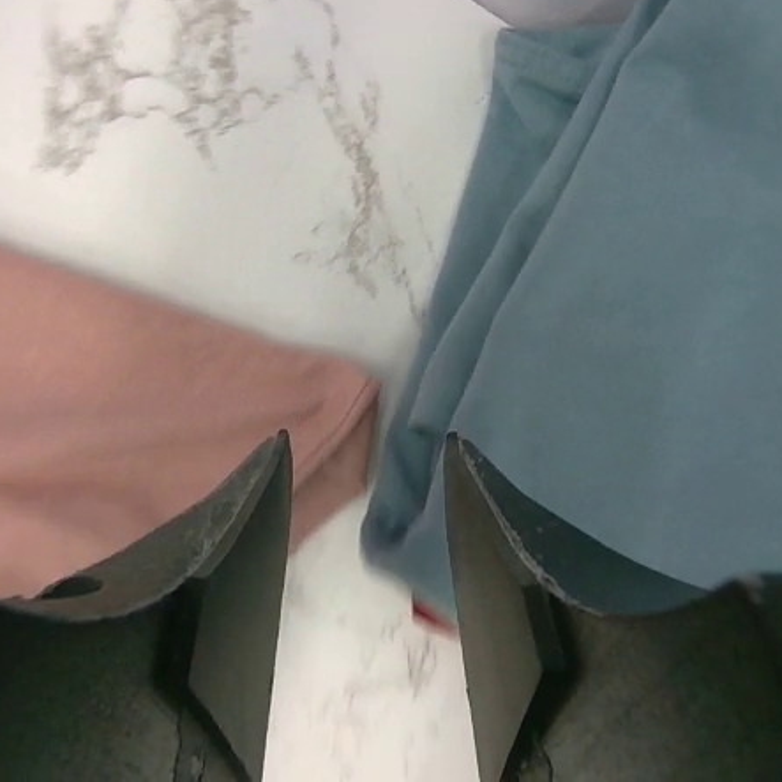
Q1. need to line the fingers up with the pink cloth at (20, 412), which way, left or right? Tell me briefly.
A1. Confirmed: left.

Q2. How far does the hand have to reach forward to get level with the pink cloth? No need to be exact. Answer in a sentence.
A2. It's 50 mm.

